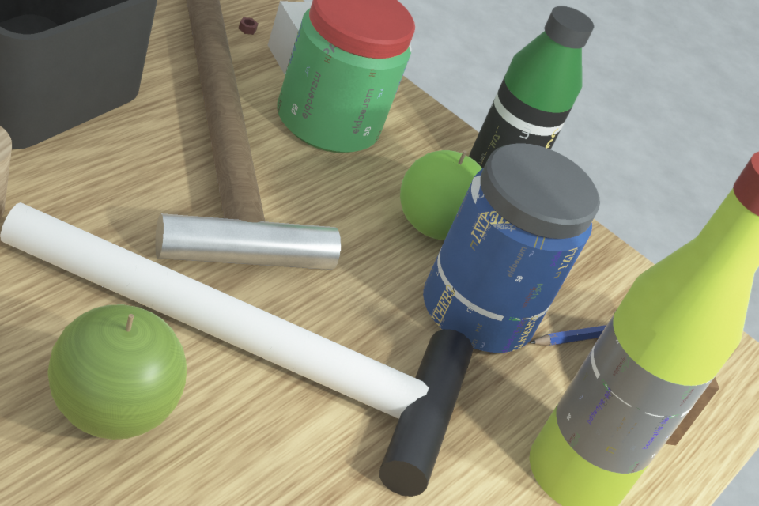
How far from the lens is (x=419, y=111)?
903mm

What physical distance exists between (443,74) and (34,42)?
5.145 feet

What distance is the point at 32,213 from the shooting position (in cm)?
66.3

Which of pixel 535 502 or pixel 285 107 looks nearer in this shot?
pixel 535 502

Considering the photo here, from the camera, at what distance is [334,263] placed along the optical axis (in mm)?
728

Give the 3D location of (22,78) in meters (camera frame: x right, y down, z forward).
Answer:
(-0.213, -0.104, 0.699)

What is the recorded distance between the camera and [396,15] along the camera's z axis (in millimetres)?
800

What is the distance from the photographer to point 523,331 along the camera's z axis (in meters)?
0.717

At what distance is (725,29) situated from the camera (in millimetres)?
2719

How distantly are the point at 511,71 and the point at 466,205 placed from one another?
148 mm

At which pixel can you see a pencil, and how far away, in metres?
(569, 336), 0.753 metres

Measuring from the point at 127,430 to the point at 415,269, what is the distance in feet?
0.834

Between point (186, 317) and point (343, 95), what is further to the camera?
point (343, 95)

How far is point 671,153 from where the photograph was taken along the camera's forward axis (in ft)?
7.363

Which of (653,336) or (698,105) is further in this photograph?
(698,105)

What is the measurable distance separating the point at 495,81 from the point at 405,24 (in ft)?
4.826

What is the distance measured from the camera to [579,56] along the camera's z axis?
78.1cm

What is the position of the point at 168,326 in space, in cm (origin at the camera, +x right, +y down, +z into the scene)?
(-10.7, 3.7, 59.2)
